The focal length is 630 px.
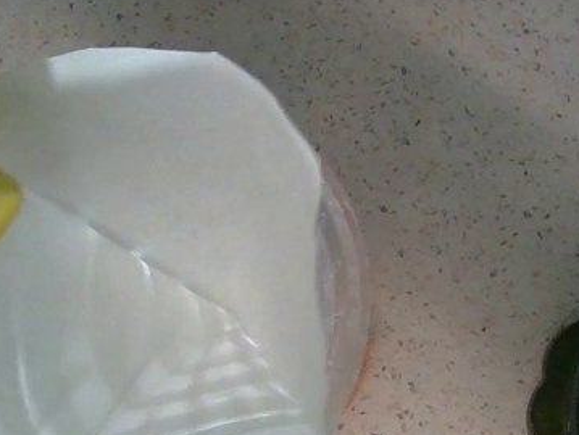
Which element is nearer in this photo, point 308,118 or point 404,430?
point 404,430

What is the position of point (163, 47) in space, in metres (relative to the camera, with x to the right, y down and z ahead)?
(-0.066, -0.089, 0.354)

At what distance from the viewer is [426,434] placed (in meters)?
0.28

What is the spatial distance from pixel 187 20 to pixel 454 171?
0.536ft

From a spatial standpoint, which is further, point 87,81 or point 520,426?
point 520,426

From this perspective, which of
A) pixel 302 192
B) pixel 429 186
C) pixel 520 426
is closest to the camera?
pixel 302 192

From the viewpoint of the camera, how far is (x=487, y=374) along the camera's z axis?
0.29 meters

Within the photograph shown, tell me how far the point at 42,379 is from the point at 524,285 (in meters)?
0.23

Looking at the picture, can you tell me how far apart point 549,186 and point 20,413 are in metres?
0.26

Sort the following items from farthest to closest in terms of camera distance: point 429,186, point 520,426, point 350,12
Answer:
point 350,12, point 429,186, point 520,426

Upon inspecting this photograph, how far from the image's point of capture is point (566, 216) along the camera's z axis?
30.1 centimetres

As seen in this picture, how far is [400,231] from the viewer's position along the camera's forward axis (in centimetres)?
31.1

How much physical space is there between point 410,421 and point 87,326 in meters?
0.19

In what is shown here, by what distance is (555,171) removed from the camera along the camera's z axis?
0.31 m

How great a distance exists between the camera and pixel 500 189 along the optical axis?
30.9 centimetres

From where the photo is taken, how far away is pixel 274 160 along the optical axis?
13.5 centimetres

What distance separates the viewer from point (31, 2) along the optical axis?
371mm

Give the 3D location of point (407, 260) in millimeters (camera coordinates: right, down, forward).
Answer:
(58, 21, 307)

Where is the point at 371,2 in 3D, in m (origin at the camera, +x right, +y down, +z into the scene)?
(0.044, -0.113, 0.344)

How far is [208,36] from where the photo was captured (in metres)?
0.35

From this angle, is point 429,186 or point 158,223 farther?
point 429,186

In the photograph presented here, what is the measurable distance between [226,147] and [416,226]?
0.19 metres

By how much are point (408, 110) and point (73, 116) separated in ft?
0.70
